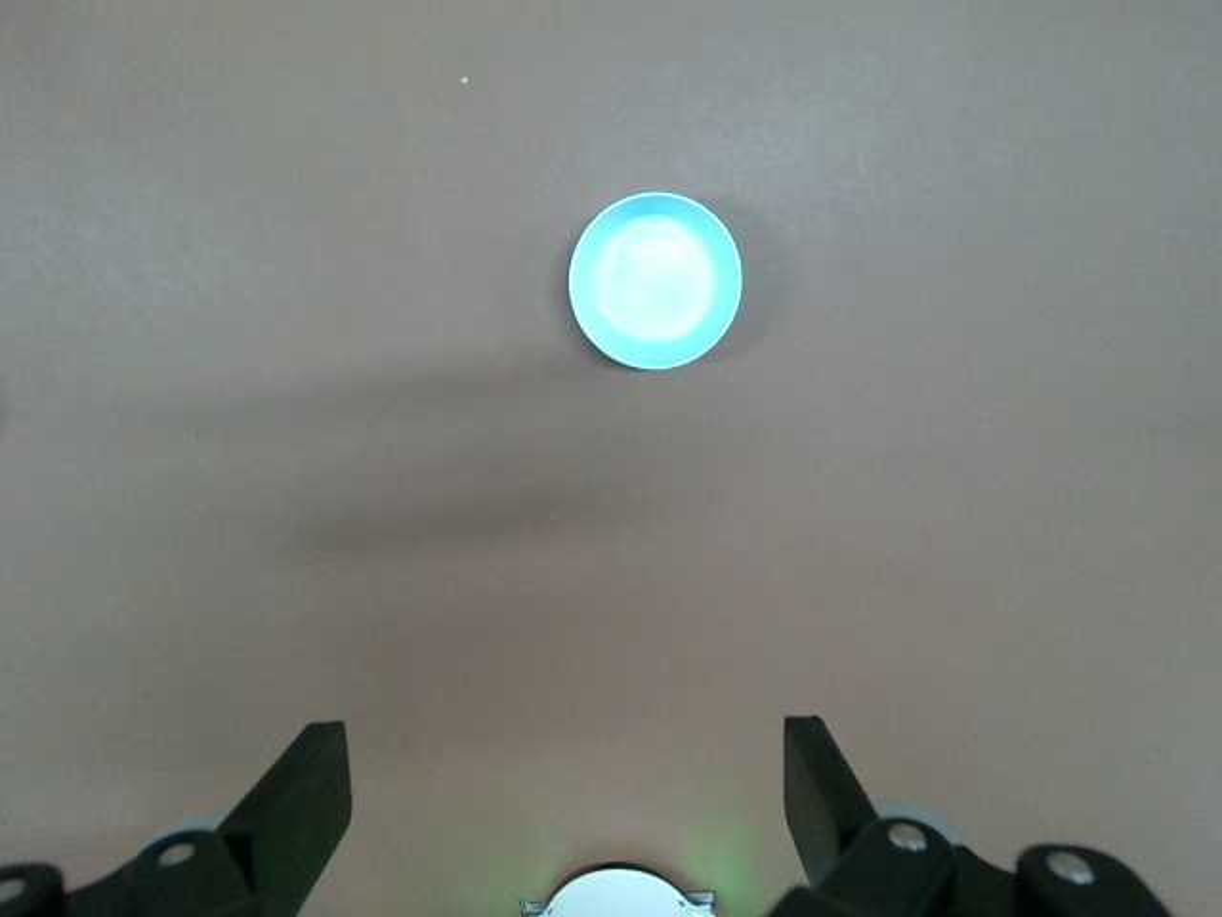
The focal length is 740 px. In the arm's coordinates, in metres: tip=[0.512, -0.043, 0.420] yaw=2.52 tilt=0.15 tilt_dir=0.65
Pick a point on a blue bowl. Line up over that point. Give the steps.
Blue bowl: at (657, 279)
Where the gripper would land: (620, 396)
Error right in the picture ≈ 0.029 m
Error up in the picture ≈ 0.088 m
Picture right, in the arm's axes = (cos(yaw), sin(yaw)) = (cos(2.52), sin(2.52)) = (-0.813, 0.582)
Picture up, in the arm's axes = (-sin(yaw), cos(yaw)) = (-0.582, -0.813)
Move = error right × picture right + error up × picture up = 0.029 × (-0.813, 0.582) + 0.088 × (-0.582, -0.813) = (-0.075, -0.055) m
New position = tip + move = (0.512, -0.043) + (-0.075, -0.055) = (0.437, -0.098) m
Length of the move = √((-0.075)² + (-0.055)²) = 0.093 m
Lined up before the move (within 0.02 m)? 0.093 ≥ 0.02, so no
